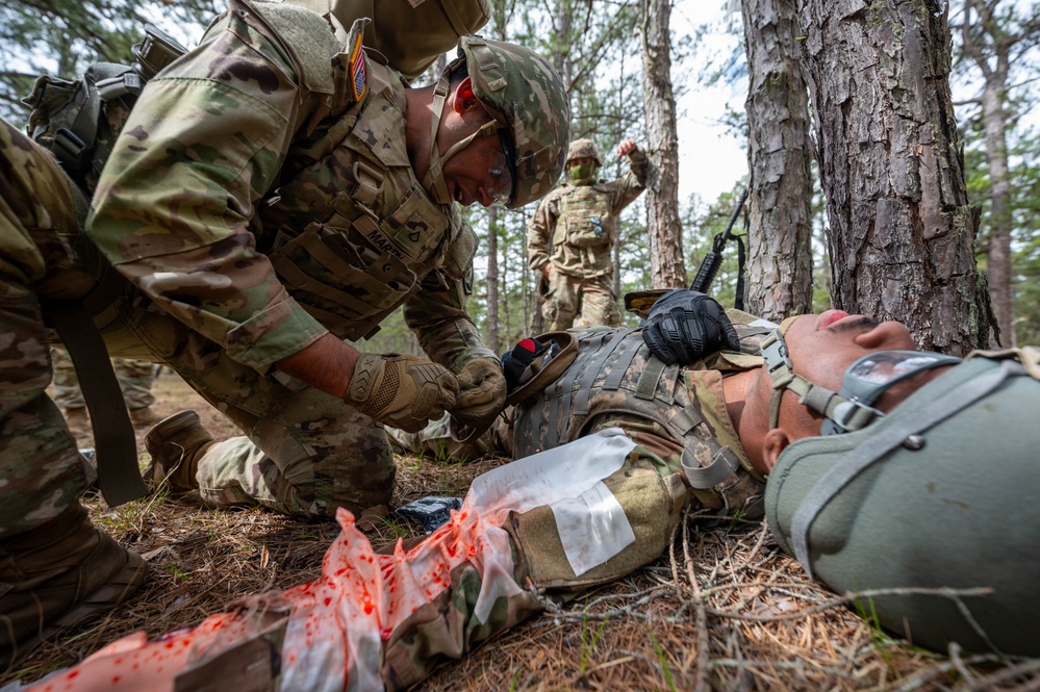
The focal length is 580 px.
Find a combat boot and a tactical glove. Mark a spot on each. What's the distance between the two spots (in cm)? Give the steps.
Combat boot: pixel (176, 451), depth ≈ 114.3 cm
Tactical glove: pixel (401, 390), depth ≈ 81.2 cm
Gap in the image plane ≈ 53.2 cm
Depth gap = 114.3 - 81.2 = 33.1 cm
Straight-line distance = sqrt(gap in the image plane^2 + depth gap^2) = sqrt(53.2^2 + 33.1^2) = 62.7 cm
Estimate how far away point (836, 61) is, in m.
0.937
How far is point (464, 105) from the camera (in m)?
0.902
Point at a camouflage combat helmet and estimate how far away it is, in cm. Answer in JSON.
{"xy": [513, 113], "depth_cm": 88.2}
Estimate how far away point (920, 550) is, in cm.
52.0
